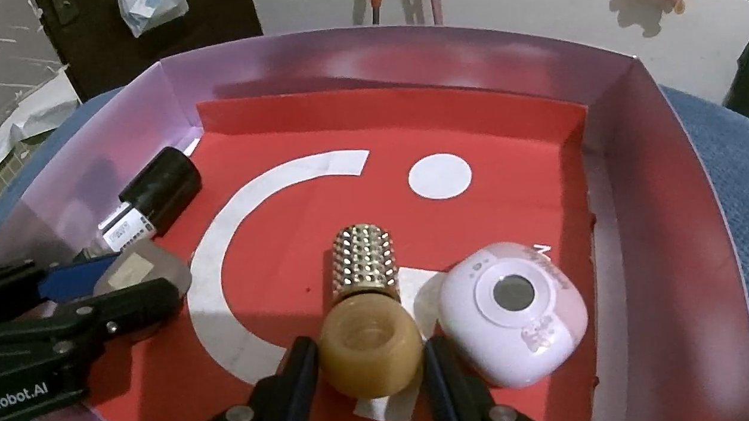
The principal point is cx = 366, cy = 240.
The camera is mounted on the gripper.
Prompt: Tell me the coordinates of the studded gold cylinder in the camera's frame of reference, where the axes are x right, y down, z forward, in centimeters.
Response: (-0.1, 0.3, 13.2)

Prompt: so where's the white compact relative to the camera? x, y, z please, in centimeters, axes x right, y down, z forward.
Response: (4.5, 1.9, 10.6)

